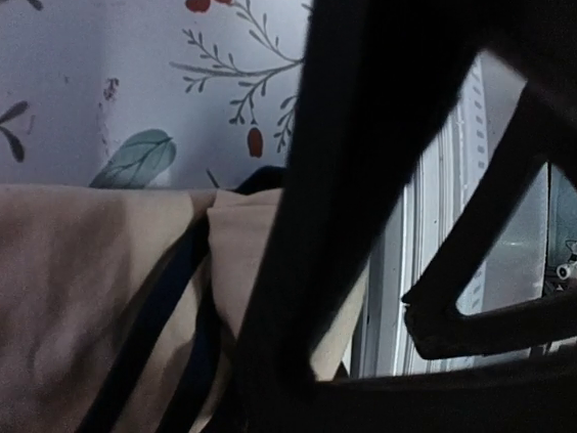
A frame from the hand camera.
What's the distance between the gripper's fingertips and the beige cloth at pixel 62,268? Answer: My estimate: 6.8 centimetres.
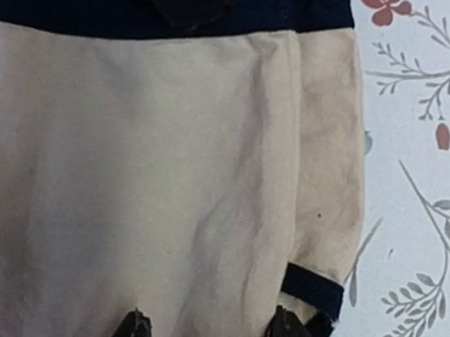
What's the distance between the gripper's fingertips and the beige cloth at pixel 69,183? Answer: My estimate: 5.8 centimetres.
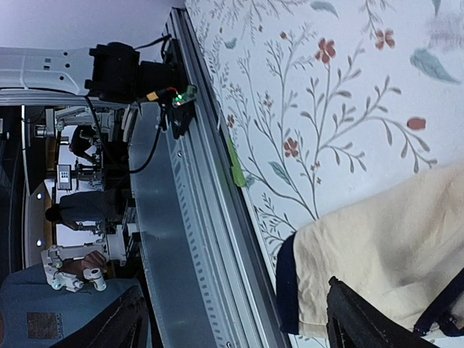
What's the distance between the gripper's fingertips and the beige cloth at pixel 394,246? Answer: My estimate: 8.6 centimetres.
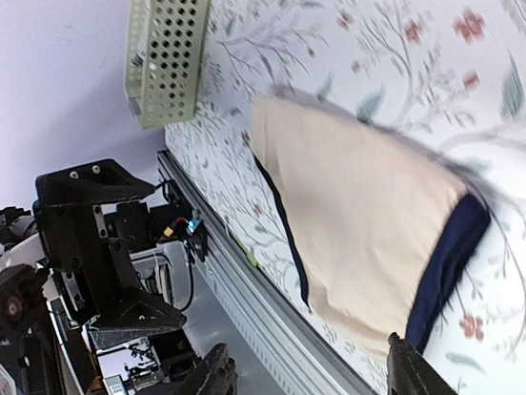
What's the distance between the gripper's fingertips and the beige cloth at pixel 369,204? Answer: My estimate: 12.9 centimetres.
